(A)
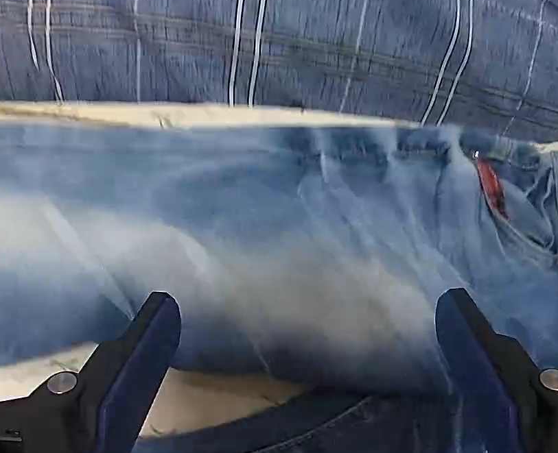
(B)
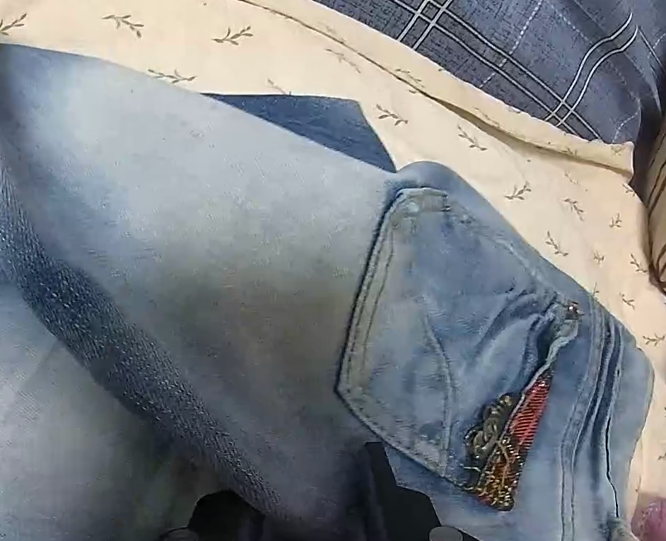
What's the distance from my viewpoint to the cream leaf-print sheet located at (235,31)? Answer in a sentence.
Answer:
It's 8.6 in away.
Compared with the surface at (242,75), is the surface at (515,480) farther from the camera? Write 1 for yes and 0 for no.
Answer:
0
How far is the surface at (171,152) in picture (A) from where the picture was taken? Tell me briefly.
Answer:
Close to 9.5 in.
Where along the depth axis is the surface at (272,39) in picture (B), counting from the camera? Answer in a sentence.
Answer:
I'd say 9.0 in.
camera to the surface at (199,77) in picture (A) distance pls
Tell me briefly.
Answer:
Looks like 10.6 in.
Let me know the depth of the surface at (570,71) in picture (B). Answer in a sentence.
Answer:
The depth is 11.3 in.
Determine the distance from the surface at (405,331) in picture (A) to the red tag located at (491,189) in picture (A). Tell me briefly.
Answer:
Just about 5.1 in.
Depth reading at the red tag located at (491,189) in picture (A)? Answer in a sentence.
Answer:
It's roughly 10.2 in from the lens.
